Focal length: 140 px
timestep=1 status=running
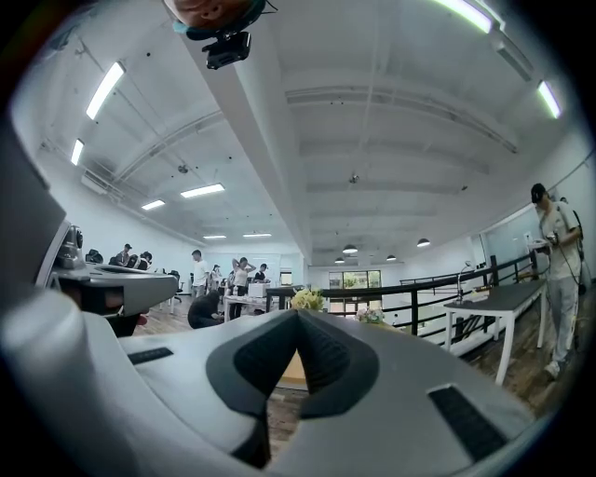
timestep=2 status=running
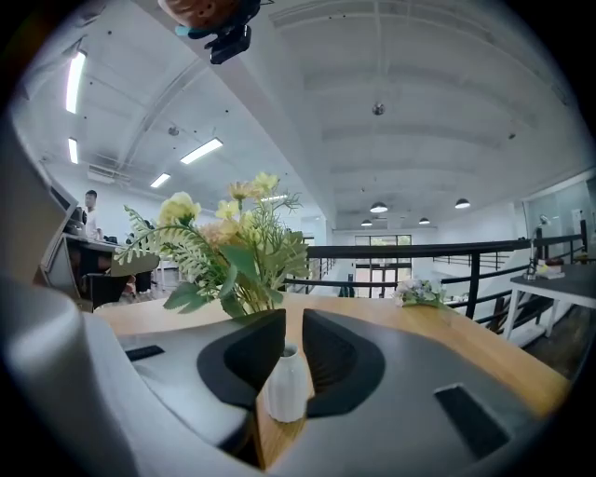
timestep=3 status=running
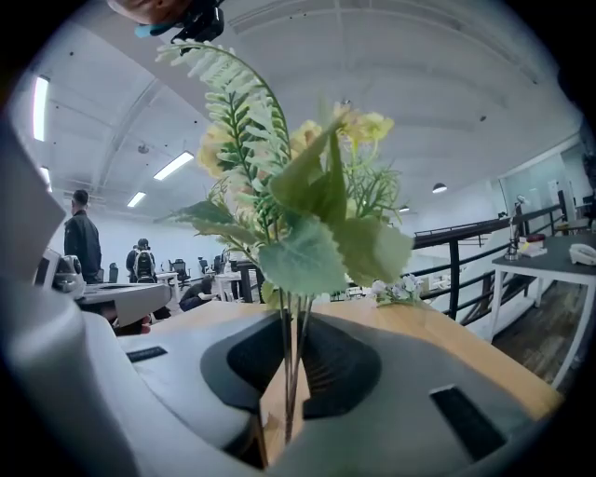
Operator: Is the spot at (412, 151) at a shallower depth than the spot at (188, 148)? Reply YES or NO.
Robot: NO
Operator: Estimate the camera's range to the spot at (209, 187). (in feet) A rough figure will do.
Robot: 15ft
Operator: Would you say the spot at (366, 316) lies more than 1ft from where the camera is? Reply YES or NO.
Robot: YES
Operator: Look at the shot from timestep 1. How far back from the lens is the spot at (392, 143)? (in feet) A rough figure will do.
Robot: 8ft
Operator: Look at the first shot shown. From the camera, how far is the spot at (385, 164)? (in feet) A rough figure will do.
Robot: 9ft
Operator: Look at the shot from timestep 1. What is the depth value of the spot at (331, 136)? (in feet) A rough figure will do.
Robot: 8ft
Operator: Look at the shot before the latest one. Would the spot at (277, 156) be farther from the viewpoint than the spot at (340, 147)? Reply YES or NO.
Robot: YES
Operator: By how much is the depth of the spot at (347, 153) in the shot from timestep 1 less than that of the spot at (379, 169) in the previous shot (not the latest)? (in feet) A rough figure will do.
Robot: 4ft
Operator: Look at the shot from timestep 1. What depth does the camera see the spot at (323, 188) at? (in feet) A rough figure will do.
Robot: 12ft
